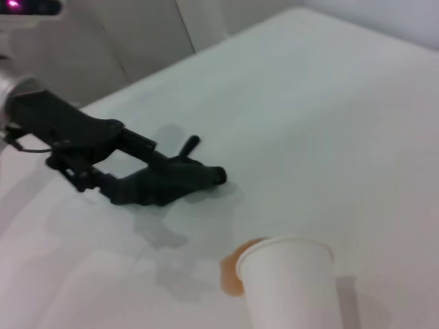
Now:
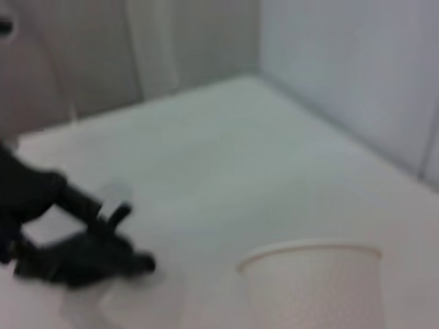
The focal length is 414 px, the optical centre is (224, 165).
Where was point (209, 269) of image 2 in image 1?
[274, 173]
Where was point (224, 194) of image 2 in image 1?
[280, 109]
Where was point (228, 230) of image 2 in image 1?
[287, 139]
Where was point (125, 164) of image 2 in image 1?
[185, 102]
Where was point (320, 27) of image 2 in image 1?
out of view
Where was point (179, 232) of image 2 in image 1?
[243, 149]
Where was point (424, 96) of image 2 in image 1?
out of view
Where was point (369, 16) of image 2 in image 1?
out of view
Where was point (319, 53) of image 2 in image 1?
out of view
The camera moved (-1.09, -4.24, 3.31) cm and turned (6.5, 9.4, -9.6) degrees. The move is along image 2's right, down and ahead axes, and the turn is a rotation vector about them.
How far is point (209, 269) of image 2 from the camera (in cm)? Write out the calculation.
Match in image 1: (274, 173)
Lens distortion: small
Corrected for the turn = (274, 173) rotated by (-6.5, -9.4, 9.6) degrees = (200, 223)
Disparity in y = 223 - 269 = -46 px
Pixels from centre = 223 - 165 = 58 px
Depth = (focal length × move down - pixels from centre × move ahead) / disparity = (414 × (-4.24) - 58 × 3.31) / (-46) = (-1755.36 - 191.98) / (-46) = -1947.34 / (-46) = 42.3 cm
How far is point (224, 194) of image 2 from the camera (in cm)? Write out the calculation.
Match in image 1: (280, 109)
Lens distortion: small
Corrected for the turn = (280, 109) rotated by (-6.5, -9.4, 9.6) degrees = (216, 161)
Disparity in y = 161 - 194 = -33 px
Pixels from centre = 161 - 165 = -4 px
Depth = (focal length × move down - pixels from centre × move ahead) / disparity = (414 × (-4.24) - (-4) × 3.31) / (-33) = (-1755.36 - (-13.24)) / (-33) = -1742.12 / (-33) = 52.8 cm
